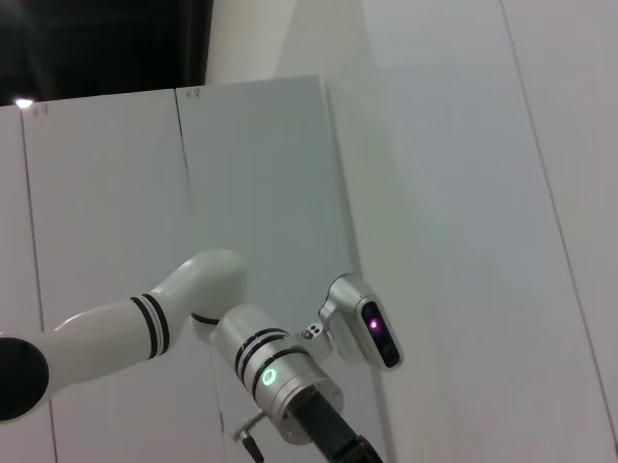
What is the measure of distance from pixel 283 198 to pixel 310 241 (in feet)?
0.346

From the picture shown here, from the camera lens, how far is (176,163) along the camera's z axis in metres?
1.278

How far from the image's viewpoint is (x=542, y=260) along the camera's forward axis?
708 millimetres

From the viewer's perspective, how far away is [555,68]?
0.643 m

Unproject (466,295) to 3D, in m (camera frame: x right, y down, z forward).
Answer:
(0.219, 0.088, 0.876)

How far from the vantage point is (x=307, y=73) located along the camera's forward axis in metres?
1.449

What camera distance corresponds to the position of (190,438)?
116.7 cm

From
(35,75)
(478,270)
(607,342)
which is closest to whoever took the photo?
(607,342)

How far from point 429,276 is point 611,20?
496 millimetres

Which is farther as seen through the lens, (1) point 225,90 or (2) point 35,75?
(2) point 35,75

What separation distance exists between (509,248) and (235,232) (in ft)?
2.084

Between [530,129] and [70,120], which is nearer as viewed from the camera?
[530,129]

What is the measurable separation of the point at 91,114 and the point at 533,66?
901 millimetres

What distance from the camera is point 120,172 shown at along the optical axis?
125.7 cm

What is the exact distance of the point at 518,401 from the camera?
0.790 metres

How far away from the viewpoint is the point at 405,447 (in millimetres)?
1168

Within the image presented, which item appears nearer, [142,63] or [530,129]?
[530,129]

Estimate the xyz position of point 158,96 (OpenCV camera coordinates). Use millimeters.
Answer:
(-307, -276, 1304)

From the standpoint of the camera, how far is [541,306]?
721 millimetres

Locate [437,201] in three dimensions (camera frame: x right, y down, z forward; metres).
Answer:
(0.188, -0.044, 0.922)

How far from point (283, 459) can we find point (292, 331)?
235 millimetres

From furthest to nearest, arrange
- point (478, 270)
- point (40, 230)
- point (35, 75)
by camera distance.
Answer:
1. point (35, 75)
2. point (40, 230)
3. point (478, 270)

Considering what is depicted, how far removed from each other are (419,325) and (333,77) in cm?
54.6
